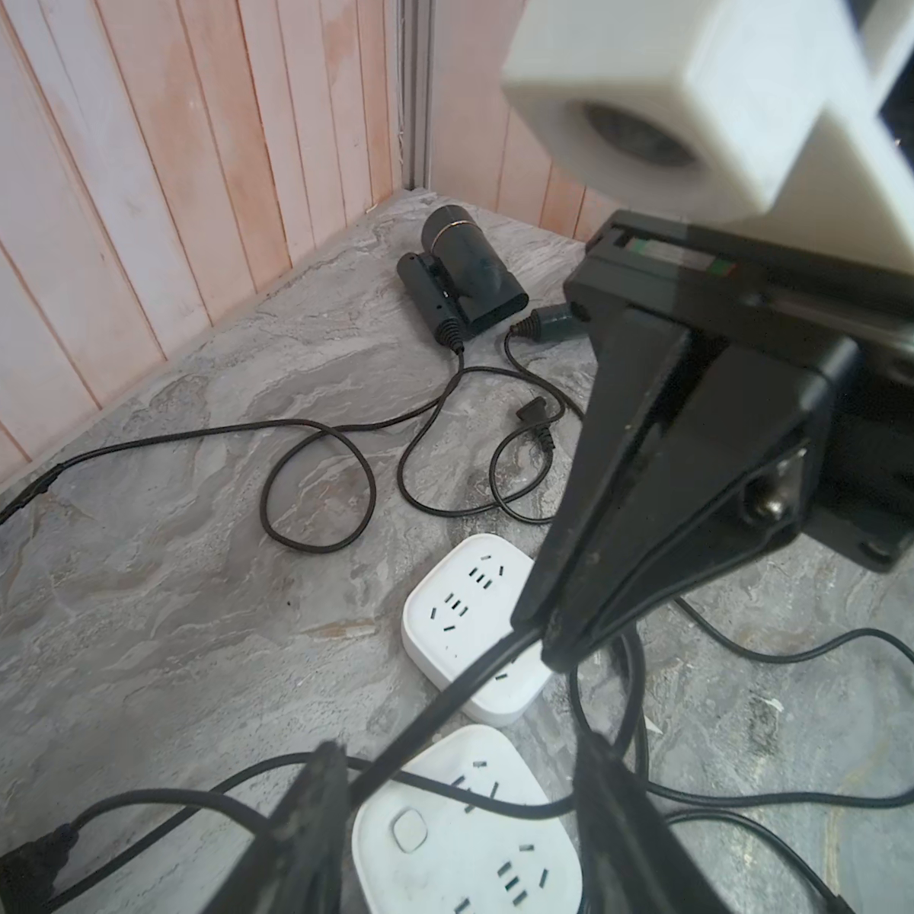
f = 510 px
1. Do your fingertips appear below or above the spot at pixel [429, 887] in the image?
The fingertips appear above the spot at pixel [429, 887] in the image.
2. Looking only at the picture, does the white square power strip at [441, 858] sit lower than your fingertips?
Yes.
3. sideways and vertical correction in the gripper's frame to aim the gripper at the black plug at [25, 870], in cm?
It's 21.7 cm left and 19.5 cm down in the gripper's frame.
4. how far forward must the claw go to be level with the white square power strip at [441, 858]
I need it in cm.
I'd say 7.9 cm.
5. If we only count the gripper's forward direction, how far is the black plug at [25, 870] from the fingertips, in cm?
Around 8.0 cm to go.
